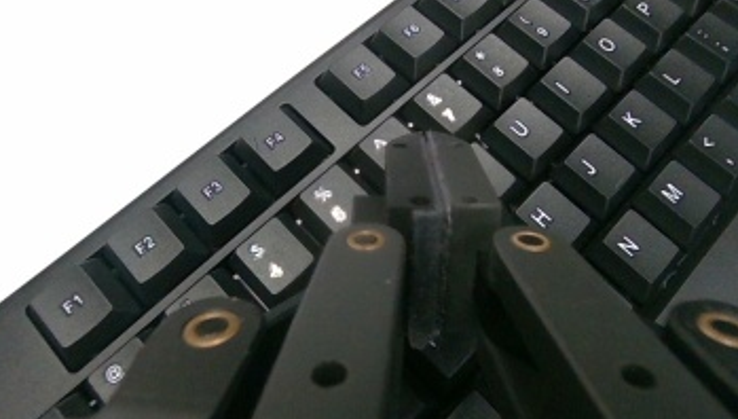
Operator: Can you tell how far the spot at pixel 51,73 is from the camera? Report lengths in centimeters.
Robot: 14.8 centimeters, roughly.
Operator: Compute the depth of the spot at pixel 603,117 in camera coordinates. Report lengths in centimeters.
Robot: 11.7 centimeters.
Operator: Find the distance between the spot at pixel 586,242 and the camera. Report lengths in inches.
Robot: That's 4.2 inches.
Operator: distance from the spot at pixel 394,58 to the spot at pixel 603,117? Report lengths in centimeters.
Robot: About 5.7 centimeters.
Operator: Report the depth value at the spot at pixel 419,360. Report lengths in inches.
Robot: Around 3.6 inches.
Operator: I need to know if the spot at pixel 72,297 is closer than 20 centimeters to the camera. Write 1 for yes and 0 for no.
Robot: 1
